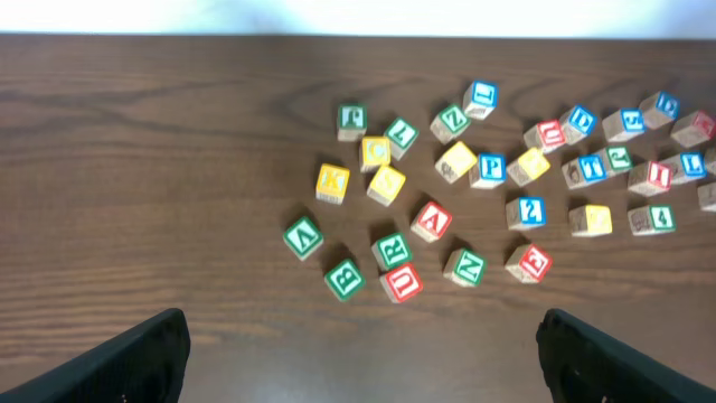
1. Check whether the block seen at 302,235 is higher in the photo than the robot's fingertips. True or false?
true
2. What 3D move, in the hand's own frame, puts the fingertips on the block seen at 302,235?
5.8 centimeters left / 11.6 centimeters down / 23.8 centimeters forward
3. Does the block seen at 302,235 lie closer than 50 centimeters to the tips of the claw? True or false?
true
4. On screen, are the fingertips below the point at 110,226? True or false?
true
